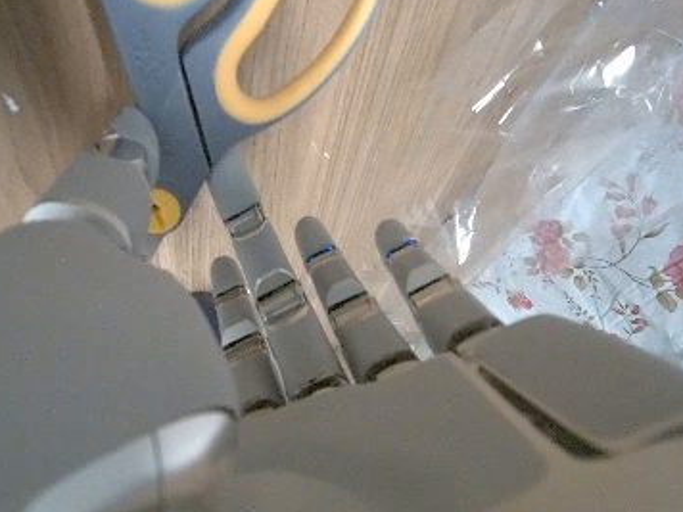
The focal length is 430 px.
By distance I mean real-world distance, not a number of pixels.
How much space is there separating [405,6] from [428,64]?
53 mm

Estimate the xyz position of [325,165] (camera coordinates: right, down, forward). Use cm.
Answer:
(-1.3, -5.3, 28.4)

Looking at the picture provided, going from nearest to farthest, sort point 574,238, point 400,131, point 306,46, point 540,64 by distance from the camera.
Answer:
point 306,46
point 400,131
point 540,64
point 574,238

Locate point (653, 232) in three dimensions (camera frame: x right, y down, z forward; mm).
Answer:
(419, -25, 691)

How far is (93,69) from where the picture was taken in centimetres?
14.2

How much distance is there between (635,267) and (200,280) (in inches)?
26.97

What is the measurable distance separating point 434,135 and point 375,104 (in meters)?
0.09

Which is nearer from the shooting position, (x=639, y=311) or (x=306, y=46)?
(x=306, y=46)

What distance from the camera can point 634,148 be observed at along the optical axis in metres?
0.67

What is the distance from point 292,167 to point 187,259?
0.272 ft

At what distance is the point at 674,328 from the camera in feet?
2.35

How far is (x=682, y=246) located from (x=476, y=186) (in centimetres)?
35.4

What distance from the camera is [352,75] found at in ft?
0.79

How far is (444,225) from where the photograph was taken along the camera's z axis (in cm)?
52.5

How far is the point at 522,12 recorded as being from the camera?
308 mm

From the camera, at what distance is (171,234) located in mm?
230

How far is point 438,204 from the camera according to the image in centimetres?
46.8

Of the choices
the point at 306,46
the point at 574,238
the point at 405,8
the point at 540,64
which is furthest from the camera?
the point at 574,238

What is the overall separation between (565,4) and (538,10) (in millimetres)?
30

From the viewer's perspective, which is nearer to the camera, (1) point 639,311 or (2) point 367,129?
(2) point 367,129

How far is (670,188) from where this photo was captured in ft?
2.15

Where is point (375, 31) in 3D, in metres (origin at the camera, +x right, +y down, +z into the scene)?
(0.014, -0.103, 0.230)

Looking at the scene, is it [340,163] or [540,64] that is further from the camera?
[540,64]
